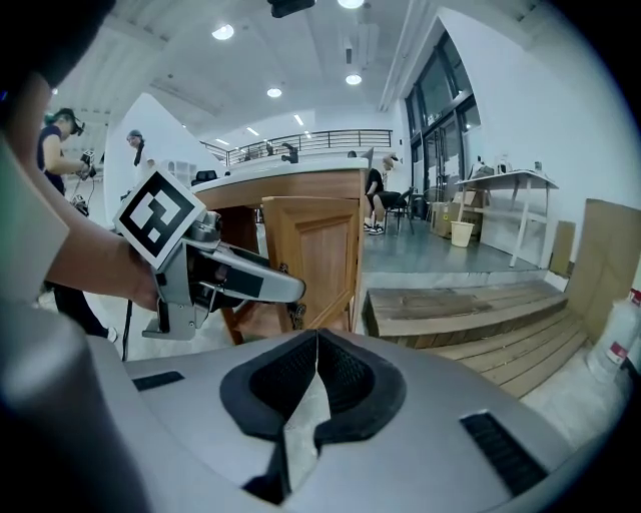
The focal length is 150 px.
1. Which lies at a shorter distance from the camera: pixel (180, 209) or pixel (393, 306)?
Pixel (180, 209)
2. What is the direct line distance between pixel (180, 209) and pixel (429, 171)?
Around 493.0 cm
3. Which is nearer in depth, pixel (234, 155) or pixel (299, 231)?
Pixel (299, 231)
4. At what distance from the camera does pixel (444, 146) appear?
Around 244.1 cm
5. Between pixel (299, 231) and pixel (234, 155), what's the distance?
Around 810.7 cm
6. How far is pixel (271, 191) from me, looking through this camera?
Around 39.6 cm
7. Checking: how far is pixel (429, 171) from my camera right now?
Around 326.1 cm
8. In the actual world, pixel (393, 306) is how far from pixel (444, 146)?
Around 411.3 cm
